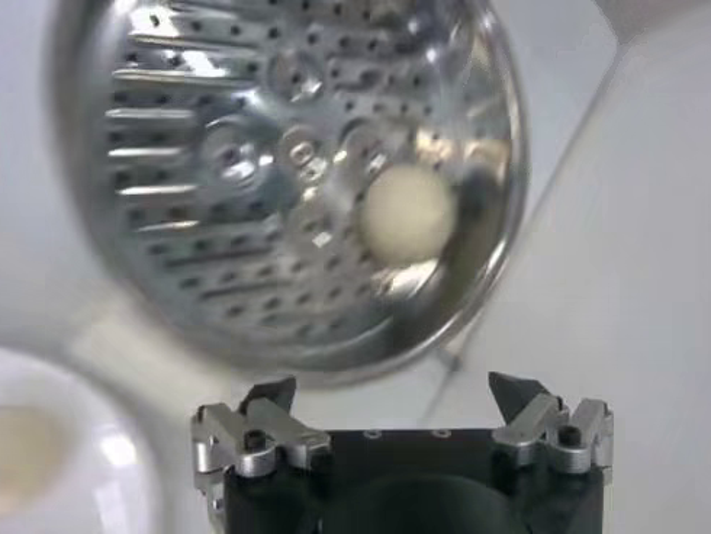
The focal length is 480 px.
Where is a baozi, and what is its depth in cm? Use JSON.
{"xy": [409, 208], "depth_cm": 33.8}
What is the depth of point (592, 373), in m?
0.51
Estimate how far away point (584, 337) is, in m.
0.53
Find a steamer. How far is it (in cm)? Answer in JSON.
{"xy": [198, 174], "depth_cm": 30.3}
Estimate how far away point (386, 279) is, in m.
0.37
